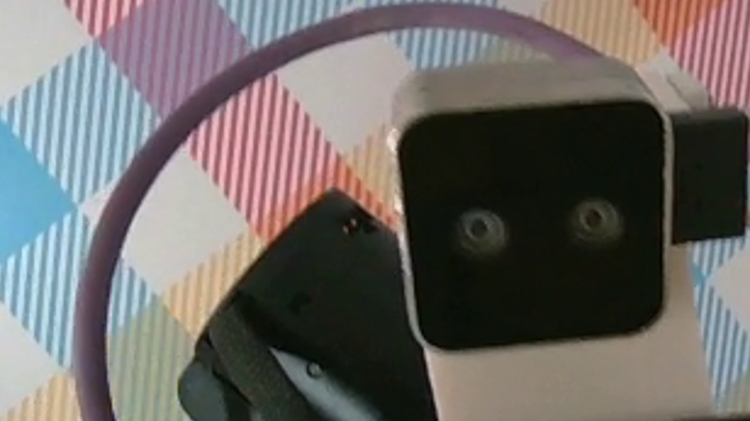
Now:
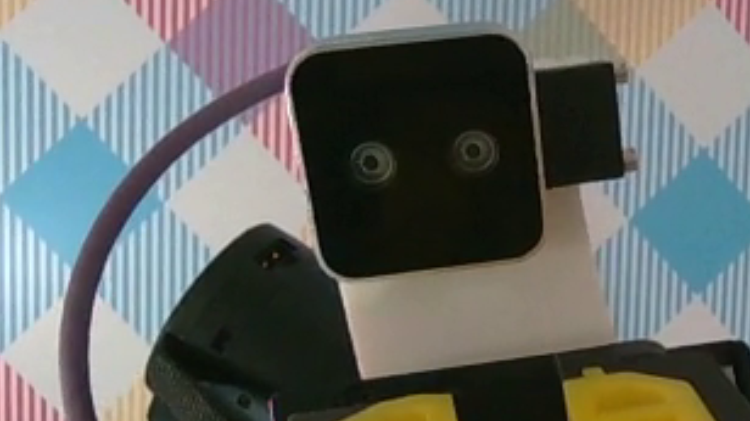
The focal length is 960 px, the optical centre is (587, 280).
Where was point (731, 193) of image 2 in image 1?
hidden
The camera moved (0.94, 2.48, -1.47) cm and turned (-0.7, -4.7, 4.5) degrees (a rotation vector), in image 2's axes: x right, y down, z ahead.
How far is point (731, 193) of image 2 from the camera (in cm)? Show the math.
In image 1: hidden, so can't triangulate
Depth by eye ~ 81.1 cm
